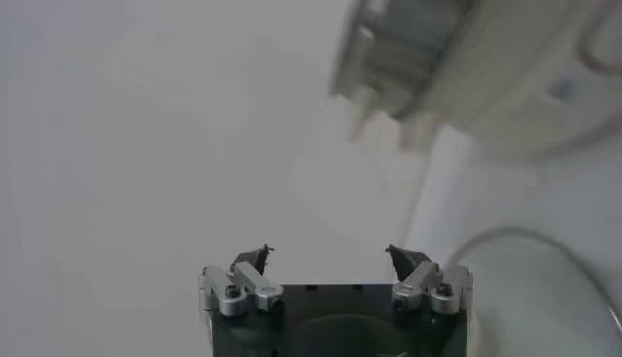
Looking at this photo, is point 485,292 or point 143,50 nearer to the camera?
point 485,292

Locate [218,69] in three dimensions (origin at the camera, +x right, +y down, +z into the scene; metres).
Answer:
(-0.173, -0.203, 0.584)

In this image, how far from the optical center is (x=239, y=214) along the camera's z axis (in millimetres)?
584

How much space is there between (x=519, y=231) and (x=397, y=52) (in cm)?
22.3

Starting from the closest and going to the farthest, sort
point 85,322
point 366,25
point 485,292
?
point 366,25 → point 485,292 → point 85,322

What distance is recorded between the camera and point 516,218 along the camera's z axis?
32.6cm

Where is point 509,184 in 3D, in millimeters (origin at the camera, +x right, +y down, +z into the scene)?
(219, 5, 353)

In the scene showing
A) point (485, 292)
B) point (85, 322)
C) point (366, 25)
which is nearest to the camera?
point (366, 25)

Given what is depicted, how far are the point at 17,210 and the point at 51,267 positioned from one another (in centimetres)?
11.3

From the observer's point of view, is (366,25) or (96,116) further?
(96,116)

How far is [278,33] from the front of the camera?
595 mm

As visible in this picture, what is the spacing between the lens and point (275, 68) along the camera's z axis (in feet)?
1.95

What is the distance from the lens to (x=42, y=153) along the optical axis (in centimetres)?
54.7

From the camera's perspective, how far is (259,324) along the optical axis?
5.34 inches

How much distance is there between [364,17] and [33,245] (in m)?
0.65

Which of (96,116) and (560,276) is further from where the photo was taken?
(96,116)

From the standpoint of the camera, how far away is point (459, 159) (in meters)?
0.49

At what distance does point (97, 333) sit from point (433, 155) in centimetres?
67.4

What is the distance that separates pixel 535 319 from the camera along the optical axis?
26.6 centimetres

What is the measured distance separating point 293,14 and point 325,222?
39.7 cm

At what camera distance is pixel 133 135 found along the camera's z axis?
566 millimetres

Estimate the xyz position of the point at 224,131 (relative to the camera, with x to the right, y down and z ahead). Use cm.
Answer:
(-16.0, -8.8, 58.3)

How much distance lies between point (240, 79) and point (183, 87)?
0.342ft
